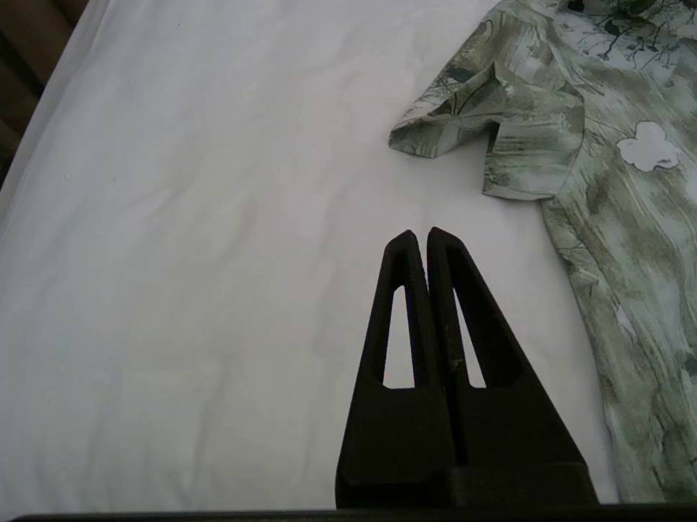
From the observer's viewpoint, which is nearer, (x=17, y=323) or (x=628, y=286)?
(x=628, y=286)

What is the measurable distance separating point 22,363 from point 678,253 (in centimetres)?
39.1

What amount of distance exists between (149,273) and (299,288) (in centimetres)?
10.3

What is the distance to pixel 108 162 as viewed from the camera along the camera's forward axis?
0.37 meters

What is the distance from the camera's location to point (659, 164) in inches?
11.50

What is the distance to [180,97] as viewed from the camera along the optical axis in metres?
0.39

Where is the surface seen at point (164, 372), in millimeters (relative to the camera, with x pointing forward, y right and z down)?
(281, -107, 65)

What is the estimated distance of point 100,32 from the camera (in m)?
0.45

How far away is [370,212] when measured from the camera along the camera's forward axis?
313 mm

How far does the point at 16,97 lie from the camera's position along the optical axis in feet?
4.44

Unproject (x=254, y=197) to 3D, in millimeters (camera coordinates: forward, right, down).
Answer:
(334, -65, -44)

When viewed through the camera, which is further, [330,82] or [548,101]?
[330,82]

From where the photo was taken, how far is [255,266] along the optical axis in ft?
1.00

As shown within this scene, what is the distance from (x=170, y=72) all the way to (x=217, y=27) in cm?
6.2

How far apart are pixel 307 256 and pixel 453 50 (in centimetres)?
23.5

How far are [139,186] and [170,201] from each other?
3.1cm

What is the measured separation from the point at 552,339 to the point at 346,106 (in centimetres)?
22.8

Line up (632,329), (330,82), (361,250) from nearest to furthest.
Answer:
1. (632,329)
2. (361,250)
3. (330,82)

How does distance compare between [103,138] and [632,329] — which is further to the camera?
[103,138]

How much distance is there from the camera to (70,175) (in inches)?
14.62

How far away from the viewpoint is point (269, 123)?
0.37 metres

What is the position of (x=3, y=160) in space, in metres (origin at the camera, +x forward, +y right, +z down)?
(1.280, -0.893, -0.261)

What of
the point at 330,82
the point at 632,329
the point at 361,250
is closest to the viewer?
the point at 632,329
